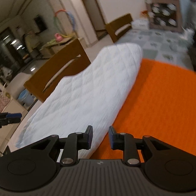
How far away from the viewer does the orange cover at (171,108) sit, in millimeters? about 275 mm
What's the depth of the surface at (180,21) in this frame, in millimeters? about 507 mm
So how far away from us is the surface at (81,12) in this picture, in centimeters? about 227.2 cm
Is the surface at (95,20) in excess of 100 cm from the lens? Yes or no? yes
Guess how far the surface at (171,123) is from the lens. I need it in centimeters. about 25.2 cm
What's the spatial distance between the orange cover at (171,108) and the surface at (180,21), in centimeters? about 74.4 cm
